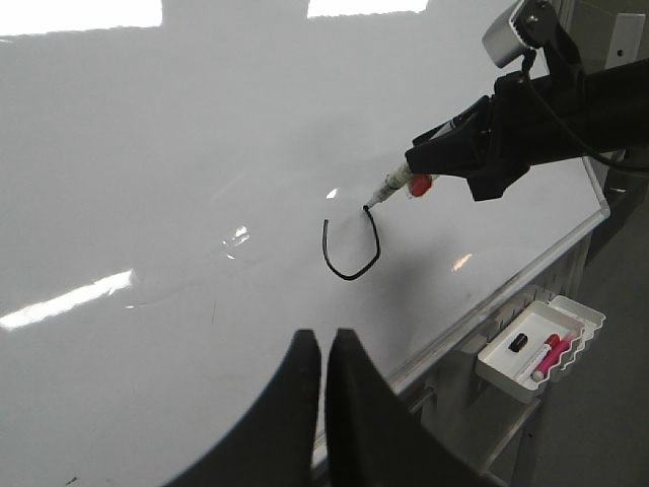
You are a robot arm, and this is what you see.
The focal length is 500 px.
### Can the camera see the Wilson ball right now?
no

### Report the depth value at the pink marker located at (x=549, y=355). Give it in centimetres.
71.4 centimetres

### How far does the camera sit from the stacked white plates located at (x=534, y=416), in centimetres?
not in frame

